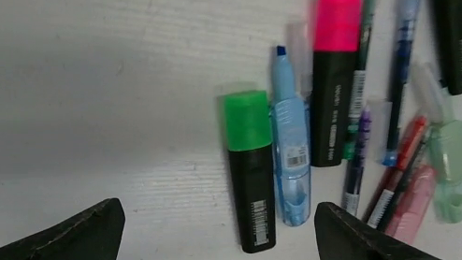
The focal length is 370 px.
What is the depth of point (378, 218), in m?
0.269
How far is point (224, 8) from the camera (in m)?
0.208
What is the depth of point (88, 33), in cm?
19.2
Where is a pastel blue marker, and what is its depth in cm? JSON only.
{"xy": [289, 150], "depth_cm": 22.8}
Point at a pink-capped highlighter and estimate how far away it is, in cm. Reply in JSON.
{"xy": [335, 79], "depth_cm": 22.2}
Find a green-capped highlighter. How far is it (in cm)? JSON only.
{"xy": [250, 170], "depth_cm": 22.3}
